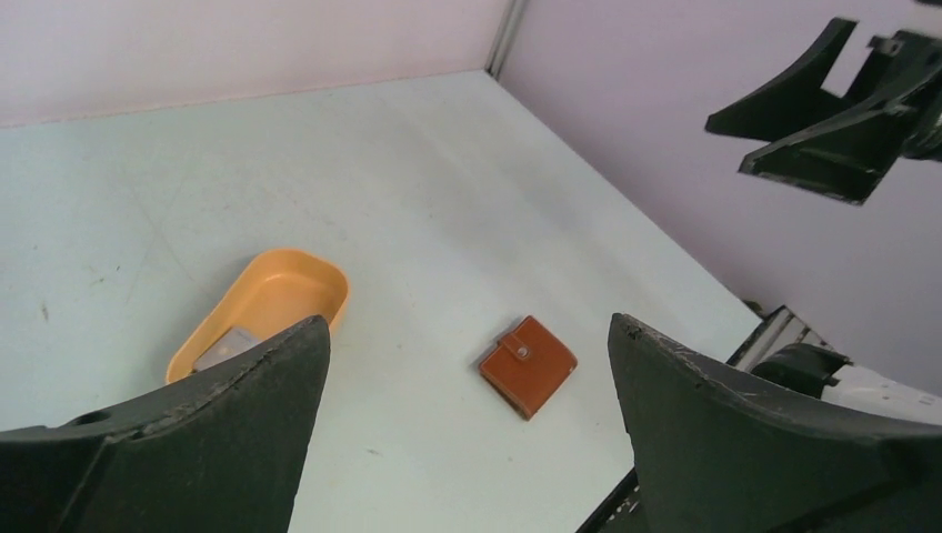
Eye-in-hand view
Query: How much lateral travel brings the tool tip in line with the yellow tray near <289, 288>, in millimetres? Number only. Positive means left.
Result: 195
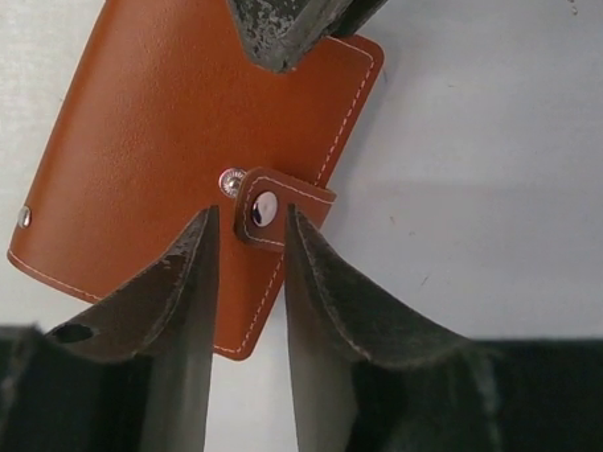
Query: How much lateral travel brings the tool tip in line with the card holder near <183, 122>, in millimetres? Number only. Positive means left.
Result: 19
